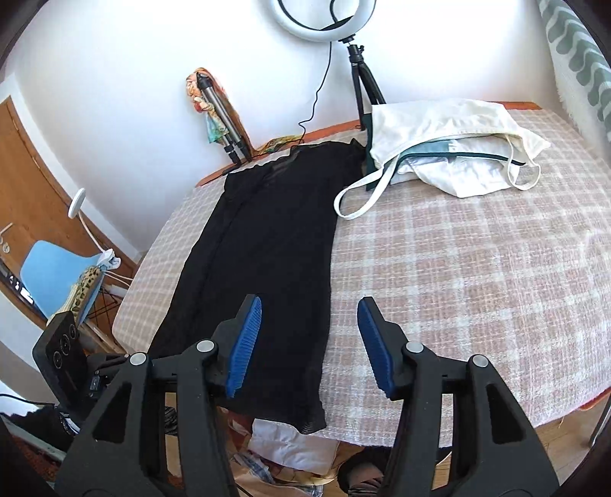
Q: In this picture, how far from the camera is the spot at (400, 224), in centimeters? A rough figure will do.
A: 27 centimeters.
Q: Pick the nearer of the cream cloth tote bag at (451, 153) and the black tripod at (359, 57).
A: The cream cloth tote bag.
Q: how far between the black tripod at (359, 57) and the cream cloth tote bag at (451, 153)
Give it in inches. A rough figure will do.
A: 12 inches.
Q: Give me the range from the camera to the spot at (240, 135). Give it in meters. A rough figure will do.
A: 0.62 meters.
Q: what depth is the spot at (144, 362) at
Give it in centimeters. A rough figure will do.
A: 6 centimeters.
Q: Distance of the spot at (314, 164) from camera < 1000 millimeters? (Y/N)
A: Y.
